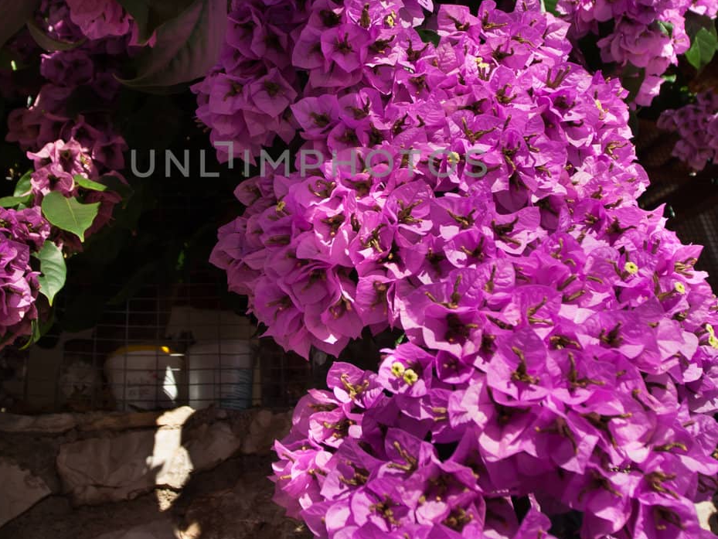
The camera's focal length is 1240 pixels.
Depth to the green foliage at (183, 46), please. Roughly is fine.
728 mm
